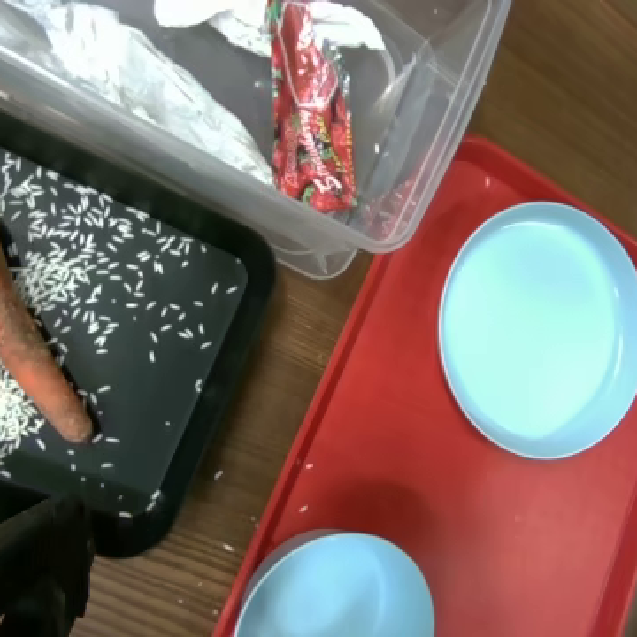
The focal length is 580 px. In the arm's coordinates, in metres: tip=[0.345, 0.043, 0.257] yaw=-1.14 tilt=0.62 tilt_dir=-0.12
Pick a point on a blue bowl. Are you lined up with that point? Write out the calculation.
Blue bowl: pixel (335, 584)
Where the gripper would land, going straight down: (216, 402)
Error right in the picture ≈ 0.079 m
Error up in the picture ≈ -0.119 m
Picture right, in the arm's axes = (cos(yaw), sin(yaw)) = (cos(-1.14), sin(-1.14)) = (0.418, -0.909)
Picture up, in the arm's axes = (-sin(yaw), cos(yaw)) = (0.909, 0.418)
Move = error right × picture right + error up × picture up = 0.079 × (0.418, -0.909) + (-0.119) × (0.909, 0.418) = (-0.075, -0.122) m
Goal = tip + move = (0.345, 0.043) + (-0.075, -0.122) = (0.270, -0.079) m
Distance to move = √((-0.075)² + (-0.122)²) = 0.143 m
Lined up (within 0.02 m)? 0.143 ≥ 0.02, so no
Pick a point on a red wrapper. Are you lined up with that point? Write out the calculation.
Red wrapper: pixel (312, 158)
Where the gripper would land, going straight down: (216, 402)
Error right in the picture ≈ 0.054 m
Error up in the picture ≈ 0.151 m
Picture right, in the arm's axes = (cos(yaw), sin(yaw)) = (cos(-1.14), sin(-1.14)) = (0.418, -0.909)
Picture up, in the arm's axes = (-sin(yaw), cos(yaw)) = (0.909, 0.418)
Move = error right × picture right + error up × picture up = 0.054 × (0.418, -0.909) + 0.151 × (0.909, 0.418) = (0.160, 0.014) m
Goal = tip + move = (0.345, 0.043) + (0.160, 0.014) = (0.505, 0.057) m
Distance to move = √(0.160² + 0.014²) = 0.161 m
Lined up (within 0.02 m)? 0.161 ≥ 0.02, so no
